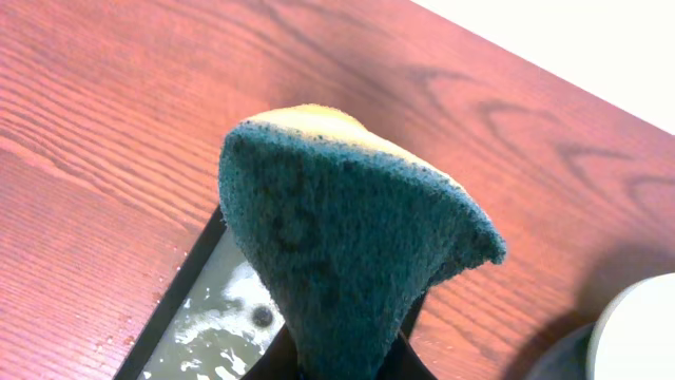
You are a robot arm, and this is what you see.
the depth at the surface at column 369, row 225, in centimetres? The surface at column 369, row 225 appears at a camera distance of 6.2 cm.
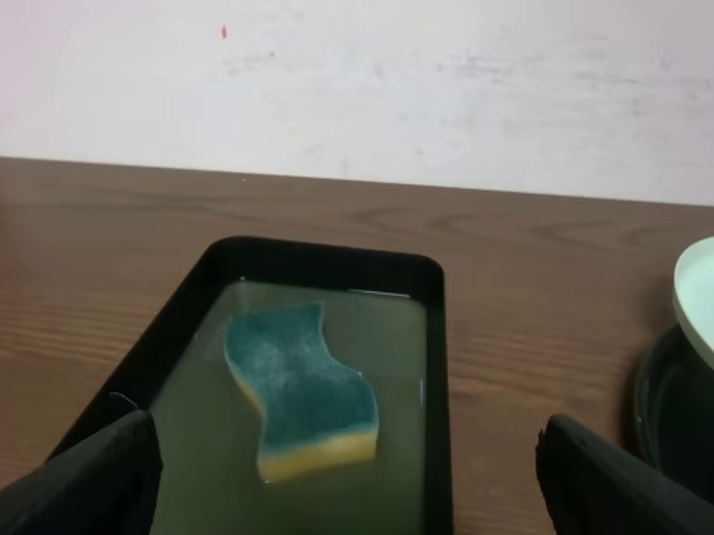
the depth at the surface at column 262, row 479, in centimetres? The surface at column 262, row 479 appears at a camera distance of 25.9 cm.
